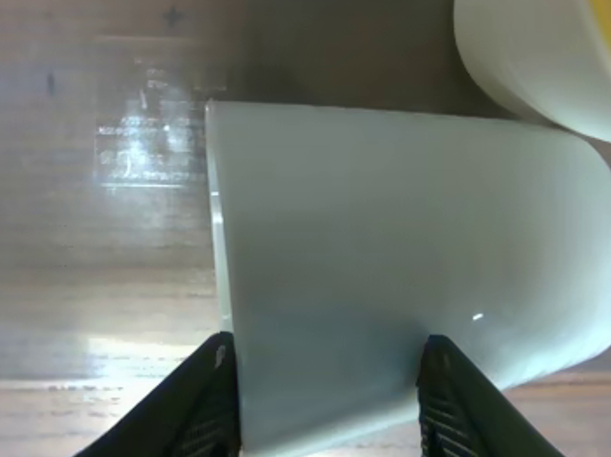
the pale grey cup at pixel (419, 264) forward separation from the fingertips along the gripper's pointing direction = 1.5 cm
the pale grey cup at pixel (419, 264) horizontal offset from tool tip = right 1.7 cm
